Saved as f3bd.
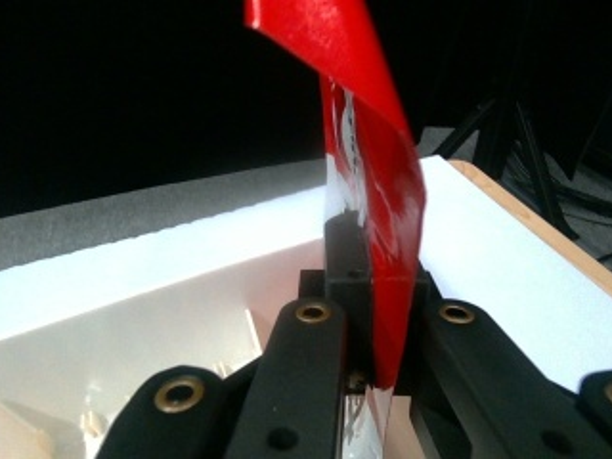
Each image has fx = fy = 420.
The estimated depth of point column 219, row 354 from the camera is 25.0 cm.
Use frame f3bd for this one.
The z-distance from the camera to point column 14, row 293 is 32.9 cm.
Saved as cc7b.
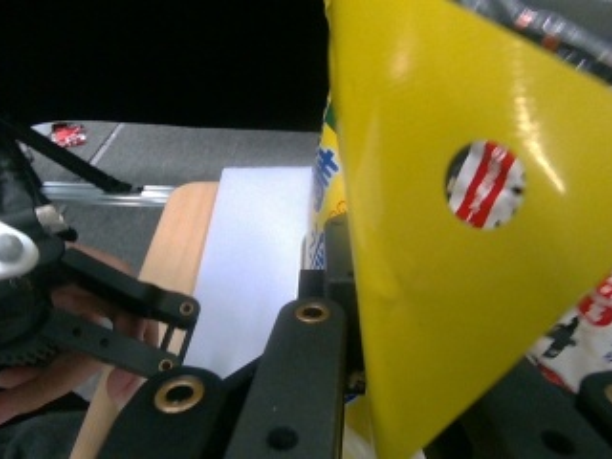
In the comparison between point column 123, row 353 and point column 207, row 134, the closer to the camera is point column 123, row 353.
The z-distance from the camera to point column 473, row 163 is 15.7 cm.
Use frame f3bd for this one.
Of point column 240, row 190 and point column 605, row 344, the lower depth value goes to point column 605, row 344.
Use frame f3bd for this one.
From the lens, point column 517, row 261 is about 32.9 cm away.
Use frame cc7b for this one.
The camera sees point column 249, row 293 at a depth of 30.4 cm.
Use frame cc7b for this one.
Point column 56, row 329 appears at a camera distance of 14.7 cm.
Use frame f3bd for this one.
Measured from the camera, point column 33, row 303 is 32.1 cm away.
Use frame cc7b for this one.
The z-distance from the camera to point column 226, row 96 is 139.1 cm.
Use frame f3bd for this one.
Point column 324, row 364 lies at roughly 6.0 cm from the camera.
